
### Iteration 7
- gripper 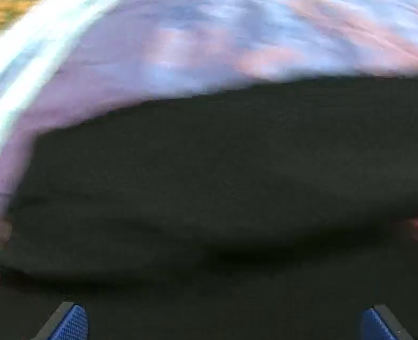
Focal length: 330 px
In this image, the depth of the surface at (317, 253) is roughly 18.3 cm.

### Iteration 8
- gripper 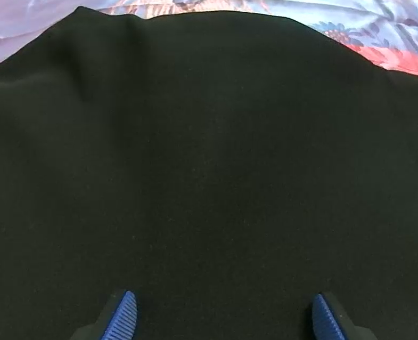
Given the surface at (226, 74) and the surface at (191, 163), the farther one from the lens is the surface at (226, 74).
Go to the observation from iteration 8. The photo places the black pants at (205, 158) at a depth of 14.2 cm.
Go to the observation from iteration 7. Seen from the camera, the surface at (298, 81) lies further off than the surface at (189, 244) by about 11.8 cm.
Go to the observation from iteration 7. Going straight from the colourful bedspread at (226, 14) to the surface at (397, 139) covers 38.7 cm.
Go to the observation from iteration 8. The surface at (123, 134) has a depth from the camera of 15.2 cm.
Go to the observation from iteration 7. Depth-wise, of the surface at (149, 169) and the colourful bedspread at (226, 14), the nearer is the surface at (149, 169).
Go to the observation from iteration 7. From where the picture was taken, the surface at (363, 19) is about 42.9 cm away.
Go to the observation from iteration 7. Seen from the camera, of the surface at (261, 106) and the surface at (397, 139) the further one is the surface at (261, 106).
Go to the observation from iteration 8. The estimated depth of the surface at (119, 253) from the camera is 12.1 cm.
